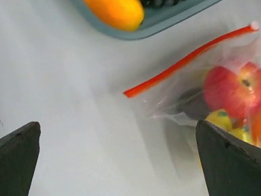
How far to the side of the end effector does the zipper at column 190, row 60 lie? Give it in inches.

4.2in to the right

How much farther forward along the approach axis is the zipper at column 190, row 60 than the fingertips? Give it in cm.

21.3cm

